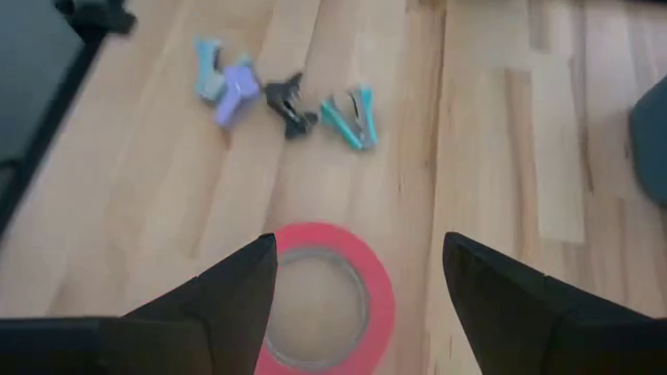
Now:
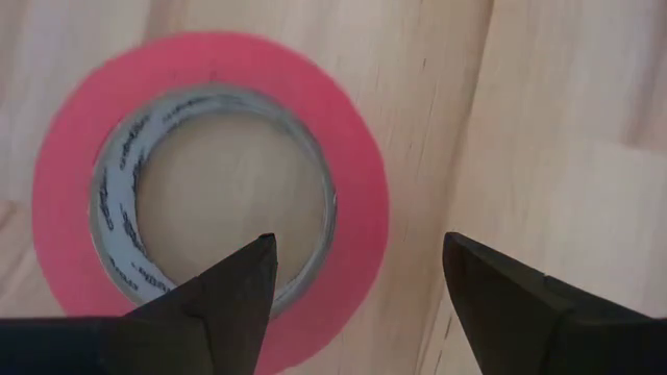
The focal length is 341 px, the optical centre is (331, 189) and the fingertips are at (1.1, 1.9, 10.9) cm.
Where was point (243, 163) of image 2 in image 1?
[315, 283]
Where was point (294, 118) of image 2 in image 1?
[344, 258]
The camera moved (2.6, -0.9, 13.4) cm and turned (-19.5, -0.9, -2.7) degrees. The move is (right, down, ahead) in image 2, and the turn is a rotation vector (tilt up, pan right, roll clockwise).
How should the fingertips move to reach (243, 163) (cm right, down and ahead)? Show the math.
In image 1: (315, 283)
Lens distortion: small
With the camera's turn undone = (315, 283) rotated by (19.5, 0.9, 2.7) degrees = (319, 164)
Disparity in x = 319 - 243 = 76 px
Pixels from centre = 319 - 331 = -12 px
Depth = (focal length · move right - pixels from centre · move ahead) / disparity = (341 · 2.6 - (-12) · 13.4) / 76 = (886.6 - (-160.8)) / 76 = 1047.4 / 76 = 13.8 cm
Right of the camera = (x - centre x) · depth / focal length = (243 - 331) · 13.8 / 341 = -3.6 cm
Down from the camera = (y - centre y) · depth / focal length = (163 - 189) · 13.8 / 341 = -1.1 cm
From the fingertips = (right, down, depth) - fingertips = (-3.6, -1.1, 13.8) - (1.1, 1.9, 10.9) = (-4.7, -3.0, 2.9) cm
Between the fingers? no
